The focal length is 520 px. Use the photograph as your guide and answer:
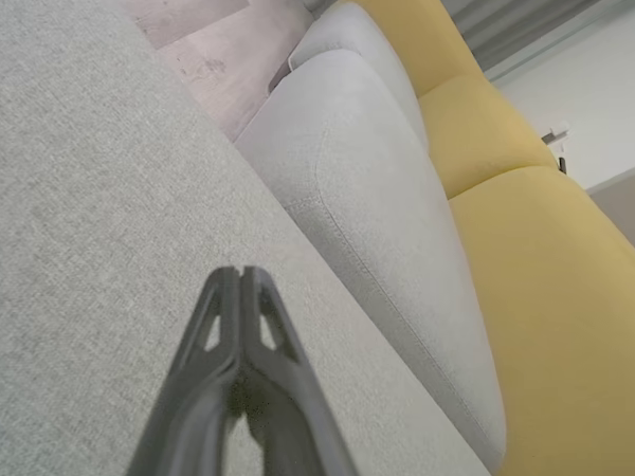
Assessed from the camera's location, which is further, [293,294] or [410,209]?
[410,209]

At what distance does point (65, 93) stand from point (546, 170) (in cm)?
158.9

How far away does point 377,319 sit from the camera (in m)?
0.671

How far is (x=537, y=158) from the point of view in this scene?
1708 mm

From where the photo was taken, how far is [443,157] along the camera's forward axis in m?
1.933

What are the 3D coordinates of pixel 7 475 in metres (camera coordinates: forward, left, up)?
(0.123, 0.081, -0.063)

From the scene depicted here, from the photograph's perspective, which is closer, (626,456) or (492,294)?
(626,456)

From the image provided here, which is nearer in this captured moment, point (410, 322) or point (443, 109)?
point (410, 322)

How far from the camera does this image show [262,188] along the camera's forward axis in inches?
15.41

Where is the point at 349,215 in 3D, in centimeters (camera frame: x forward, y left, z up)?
(65.1, -3.8, 2.8)

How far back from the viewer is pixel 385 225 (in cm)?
71.1

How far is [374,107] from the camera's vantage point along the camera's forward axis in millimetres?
1126

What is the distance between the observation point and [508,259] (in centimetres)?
129.2

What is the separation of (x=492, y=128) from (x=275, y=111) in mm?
1118

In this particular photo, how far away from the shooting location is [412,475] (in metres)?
0.326

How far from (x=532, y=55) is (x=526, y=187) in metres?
2.059

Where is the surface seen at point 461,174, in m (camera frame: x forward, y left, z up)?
(1.769, -0.460, 0.208)

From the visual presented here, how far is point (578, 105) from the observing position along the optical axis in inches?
94.92

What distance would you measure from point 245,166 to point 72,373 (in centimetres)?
25.4

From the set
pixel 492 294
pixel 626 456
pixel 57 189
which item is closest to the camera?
pixel 57 189

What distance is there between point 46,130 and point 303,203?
0.444 meters

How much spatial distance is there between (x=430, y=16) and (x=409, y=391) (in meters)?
2.607

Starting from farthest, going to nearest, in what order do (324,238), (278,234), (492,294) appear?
(492,294)
(324,238)
(278,234)
